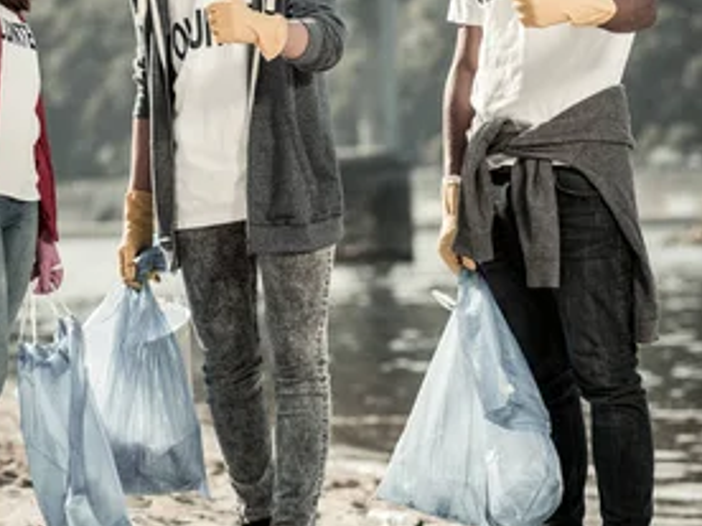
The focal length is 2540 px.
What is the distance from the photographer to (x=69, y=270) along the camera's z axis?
5551 cm

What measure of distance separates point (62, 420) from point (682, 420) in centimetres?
1049

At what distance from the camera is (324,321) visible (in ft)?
23.0

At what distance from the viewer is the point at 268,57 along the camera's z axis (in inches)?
260

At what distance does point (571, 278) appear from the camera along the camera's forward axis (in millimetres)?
6605

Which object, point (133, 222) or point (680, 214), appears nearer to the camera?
point (133, 222)

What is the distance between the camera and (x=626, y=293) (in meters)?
6.60

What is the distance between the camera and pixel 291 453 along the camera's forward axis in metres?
6.96

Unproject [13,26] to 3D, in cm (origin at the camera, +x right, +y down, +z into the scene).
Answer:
(-92, -65, 690)

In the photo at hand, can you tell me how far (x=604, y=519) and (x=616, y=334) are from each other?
0.51 metres

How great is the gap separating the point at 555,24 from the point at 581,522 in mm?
1493

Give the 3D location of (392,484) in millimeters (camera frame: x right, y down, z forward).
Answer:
(111, 586, 6747)

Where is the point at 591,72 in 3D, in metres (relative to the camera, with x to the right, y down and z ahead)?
(0.63, -0.50, 6.63)

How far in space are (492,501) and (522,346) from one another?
448 millimetres

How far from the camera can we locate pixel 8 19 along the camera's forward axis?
6.89 metres

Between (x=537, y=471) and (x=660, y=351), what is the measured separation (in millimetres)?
18057

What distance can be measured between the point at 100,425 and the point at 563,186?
138 centimetres

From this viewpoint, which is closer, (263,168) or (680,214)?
(263,168)

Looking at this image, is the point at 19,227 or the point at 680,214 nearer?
the point at 19,227

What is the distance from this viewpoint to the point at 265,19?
6516mm

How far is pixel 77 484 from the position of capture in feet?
22.1
